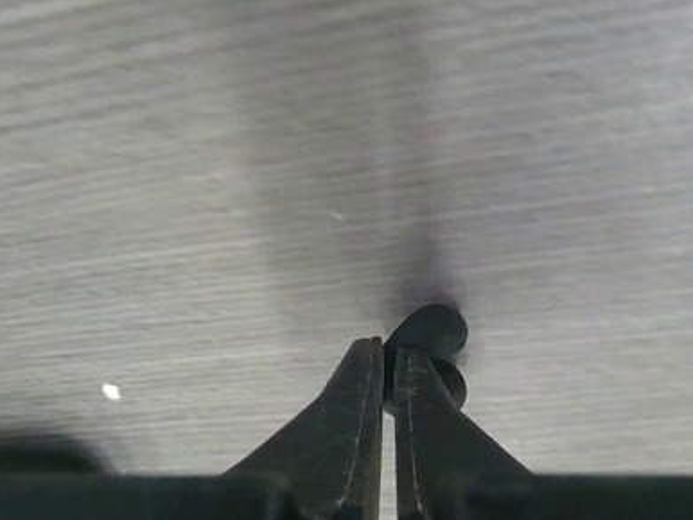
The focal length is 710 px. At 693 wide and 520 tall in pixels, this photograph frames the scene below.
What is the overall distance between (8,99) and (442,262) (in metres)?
0.094

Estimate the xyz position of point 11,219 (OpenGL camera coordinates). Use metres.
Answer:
(-0.074, 0.009, -0.161)

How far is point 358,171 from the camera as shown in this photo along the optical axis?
0.142 m

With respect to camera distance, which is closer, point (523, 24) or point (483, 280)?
point (523, 24)

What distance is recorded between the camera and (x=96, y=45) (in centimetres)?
13.7

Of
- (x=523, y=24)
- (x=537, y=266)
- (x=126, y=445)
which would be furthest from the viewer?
(x=126, y=445)

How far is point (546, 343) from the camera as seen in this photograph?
156 millimetres

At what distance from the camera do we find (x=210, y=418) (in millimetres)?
184

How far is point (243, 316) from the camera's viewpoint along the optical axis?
0.165m

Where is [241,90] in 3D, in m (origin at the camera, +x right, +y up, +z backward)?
(-0.020, 0.032, -0.137)

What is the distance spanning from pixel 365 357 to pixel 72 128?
2.96 inches

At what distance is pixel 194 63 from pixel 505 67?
5.8 cm

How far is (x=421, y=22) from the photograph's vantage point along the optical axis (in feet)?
0.411

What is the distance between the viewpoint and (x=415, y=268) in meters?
0.152

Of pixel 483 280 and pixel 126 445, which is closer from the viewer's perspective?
pixel 483 280

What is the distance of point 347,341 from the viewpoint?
0.165 m

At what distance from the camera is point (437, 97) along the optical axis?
5.19 inches

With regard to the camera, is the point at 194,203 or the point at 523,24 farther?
the point at 194,203

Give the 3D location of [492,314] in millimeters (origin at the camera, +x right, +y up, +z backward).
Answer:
(33, -12, -155)

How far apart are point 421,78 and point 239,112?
36mm

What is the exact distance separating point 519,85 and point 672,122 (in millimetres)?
29

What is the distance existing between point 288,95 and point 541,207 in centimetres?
5.4

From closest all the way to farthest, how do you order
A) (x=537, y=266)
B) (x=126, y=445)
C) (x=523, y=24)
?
1. (x=523, y=24)
2. (x=537, y=266)
3. (x=126, y=445)
